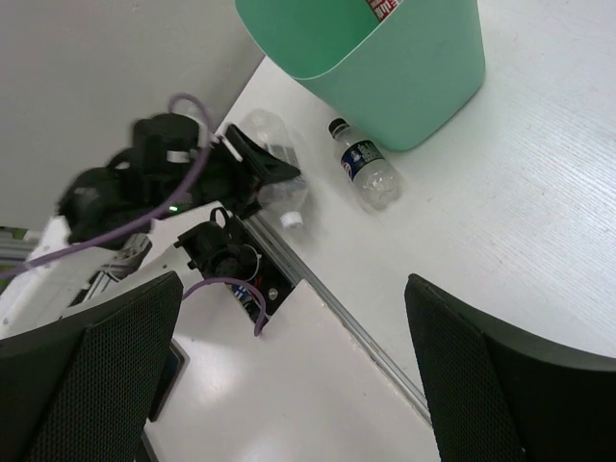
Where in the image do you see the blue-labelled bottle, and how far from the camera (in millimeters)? (366, 168), 531 millimetres
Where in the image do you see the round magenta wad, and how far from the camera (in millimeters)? Not in view.
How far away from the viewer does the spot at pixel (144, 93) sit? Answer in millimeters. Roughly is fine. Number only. 693
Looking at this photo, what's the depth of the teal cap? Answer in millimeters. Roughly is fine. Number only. Not found.
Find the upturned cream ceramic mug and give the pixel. Upturned cream ceramic mug not found.
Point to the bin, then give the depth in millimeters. (413, 78), 402 millimetres
